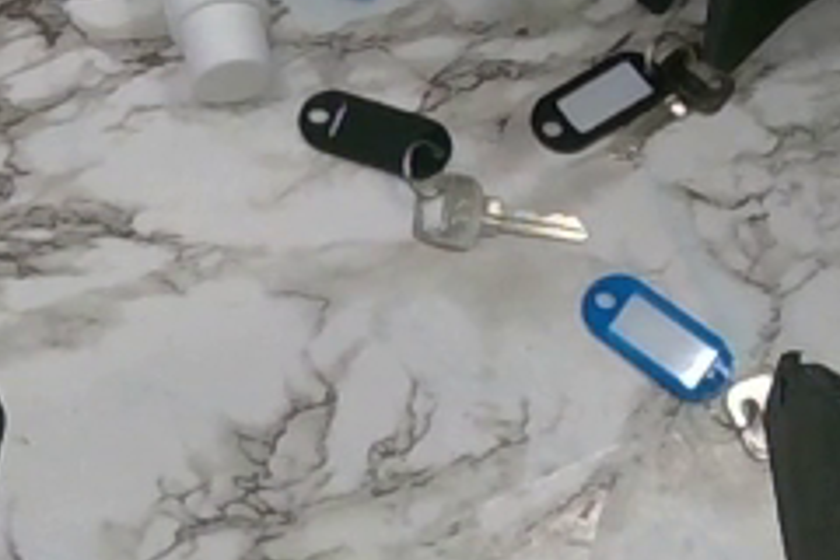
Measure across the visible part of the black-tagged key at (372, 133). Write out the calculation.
Physical size ≈ 4.8 cm
Edges: (303, 112), (450, 158)
Size in pixels = √((450 - 303)² + (158 - 112)²) = 154 px
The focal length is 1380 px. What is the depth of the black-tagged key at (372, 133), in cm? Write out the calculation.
Distance = focal length × physical size / size in pixels = 1380 × 4.8 / 154 = 43.0 cm
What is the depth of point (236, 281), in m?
0.400
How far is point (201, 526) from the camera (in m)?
0.367
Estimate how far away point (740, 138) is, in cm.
44.3
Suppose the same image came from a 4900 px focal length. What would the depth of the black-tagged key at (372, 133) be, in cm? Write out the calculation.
Distance = focal length × physical size / size in pixels = 4900 × 4.8 / 154 = 152.7 cm
